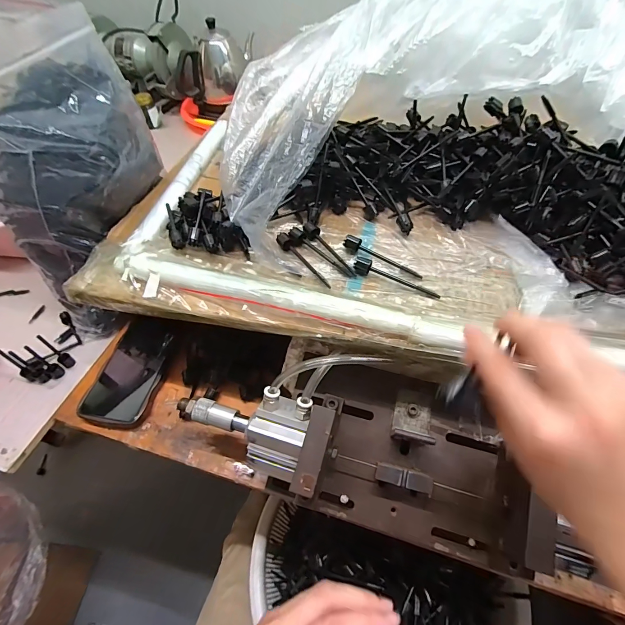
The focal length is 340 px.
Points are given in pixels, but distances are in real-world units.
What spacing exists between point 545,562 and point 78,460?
4.094 ft

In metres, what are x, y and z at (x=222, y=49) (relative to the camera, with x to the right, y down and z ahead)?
(-0.204, -0.602, 0.807)

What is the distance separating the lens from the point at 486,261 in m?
0.348

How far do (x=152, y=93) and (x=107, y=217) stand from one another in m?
0.619

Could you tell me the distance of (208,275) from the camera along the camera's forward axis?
334 mm

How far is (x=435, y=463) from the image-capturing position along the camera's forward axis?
1.066 feet

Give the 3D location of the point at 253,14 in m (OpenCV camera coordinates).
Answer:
(-0.136, -0.698, 0.826)

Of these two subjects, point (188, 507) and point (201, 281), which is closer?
point (201, 281)

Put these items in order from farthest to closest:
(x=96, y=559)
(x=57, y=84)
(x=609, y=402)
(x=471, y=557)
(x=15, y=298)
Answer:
(x=96, y=559) → (x=15, y=298) → (x=57, y=84) → (x=471, y=557) → (x=609, y=402)

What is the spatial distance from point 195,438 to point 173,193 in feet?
0.958

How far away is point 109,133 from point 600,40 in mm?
484

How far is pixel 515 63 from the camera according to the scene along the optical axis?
1.073 feet

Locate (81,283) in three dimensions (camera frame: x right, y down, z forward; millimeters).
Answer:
(-234, -28, 356)

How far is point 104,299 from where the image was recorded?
35.0 centimetres

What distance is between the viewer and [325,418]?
0.940ft

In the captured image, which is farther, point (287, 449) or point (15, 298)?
point (15, 298)

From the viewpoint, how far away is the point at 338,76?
13.36 inches

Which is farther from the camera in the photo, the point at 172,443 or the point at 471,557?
the point at 172,443

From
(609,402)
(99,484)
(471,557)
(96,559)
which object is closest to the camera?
(609,402)

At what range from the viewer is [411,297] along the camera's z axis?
0.323 meters

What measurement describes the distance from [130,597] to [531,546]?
107.2 cm

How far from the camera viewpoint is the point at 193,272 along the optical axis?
1.111 ft

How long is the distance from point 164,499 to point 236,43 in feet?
4.029
